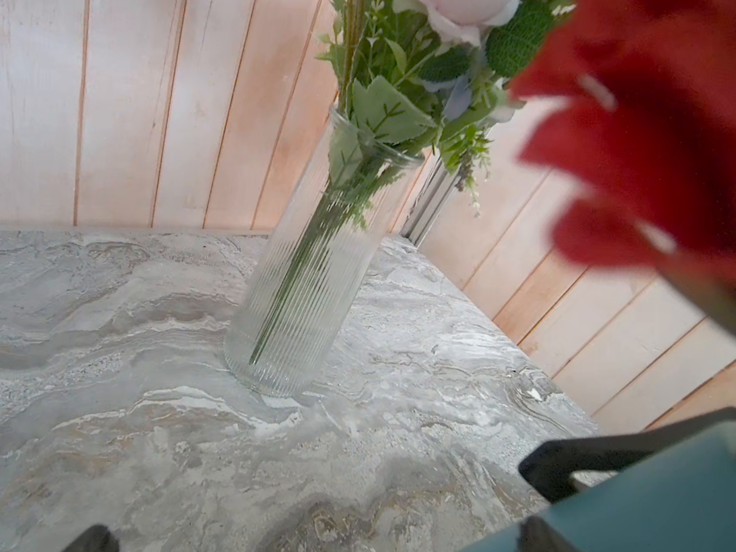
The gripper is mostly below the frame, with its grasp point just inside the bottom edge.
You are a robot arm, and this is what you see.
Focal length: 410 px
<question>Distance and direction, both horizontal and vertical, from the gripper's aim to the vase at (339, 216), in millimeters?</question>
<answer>Relative to where the gripper currently aims, the vase at (339, 216) lies 20 millimetres right and 18 millimetres up.</answer>
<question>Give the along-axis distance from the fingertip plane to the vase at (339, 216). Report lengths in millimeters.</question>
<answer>The forward distance from the fingertips along the tool axis to the vase at (339, 216) is 208 millimetres.</answer>
